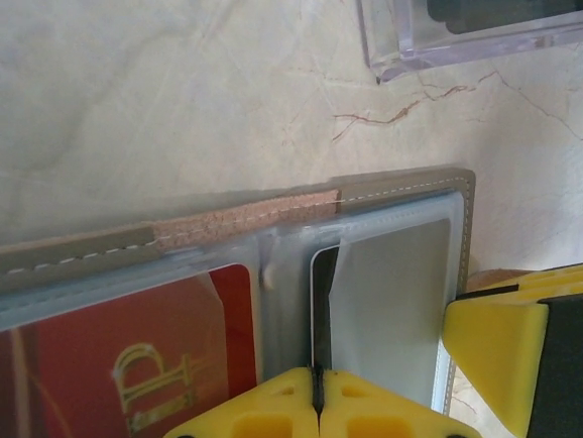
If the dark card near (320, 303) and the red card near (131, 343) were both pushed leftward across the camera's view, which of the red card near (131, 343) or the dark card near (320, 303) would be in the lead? the red card
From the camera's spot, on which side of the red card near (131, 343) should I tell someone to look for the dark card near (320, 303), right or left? right
